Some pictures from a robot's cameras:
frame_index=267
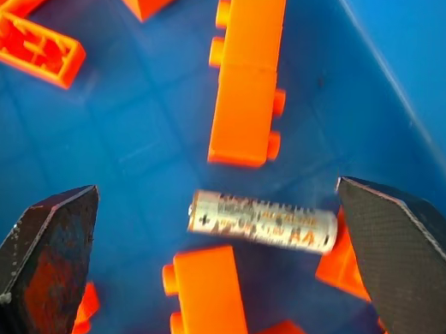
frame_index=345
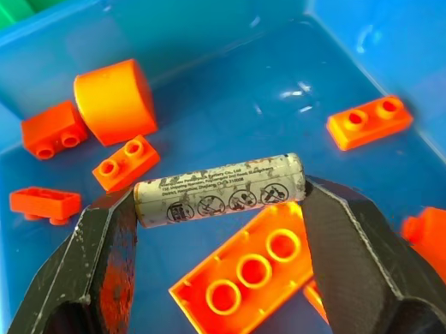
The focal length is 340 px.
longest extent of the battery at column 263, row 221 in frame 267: 47 mm
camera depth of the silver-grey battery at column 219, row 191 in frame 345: 95 mm
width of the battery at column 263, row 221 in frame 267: 13 mm
